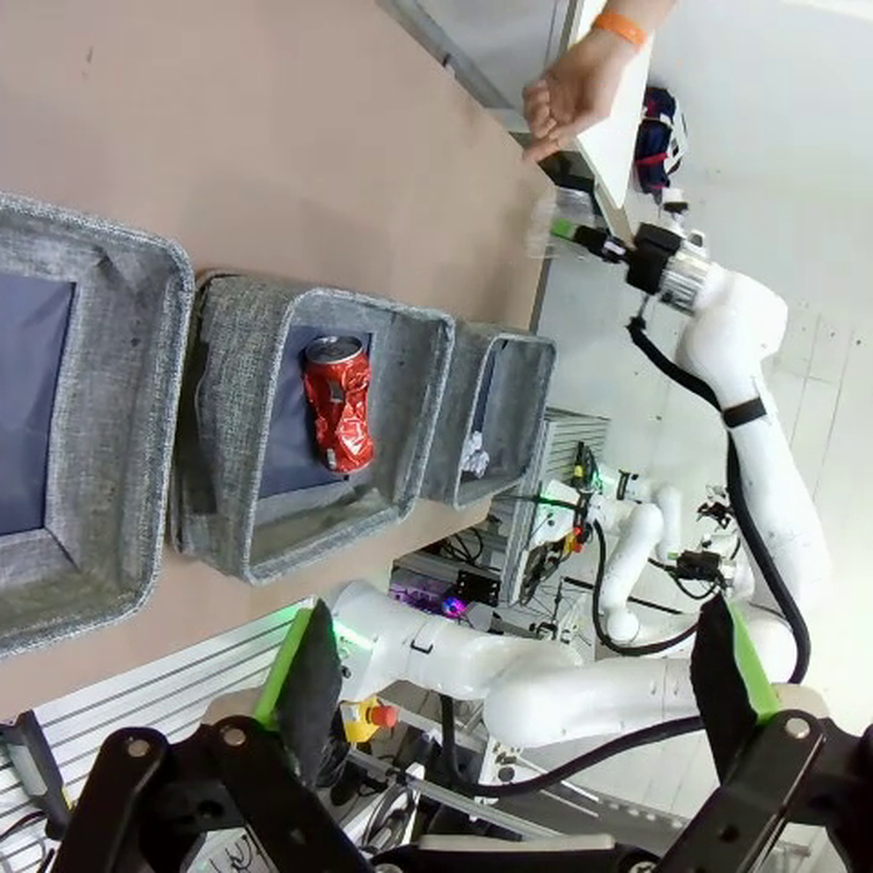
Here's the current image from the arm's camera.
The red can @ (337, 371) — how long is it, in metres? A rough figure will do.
0.13
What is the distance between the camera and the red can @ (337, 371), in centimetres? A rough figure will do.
55
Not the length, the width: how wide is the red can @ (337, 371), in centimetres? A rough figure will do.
5
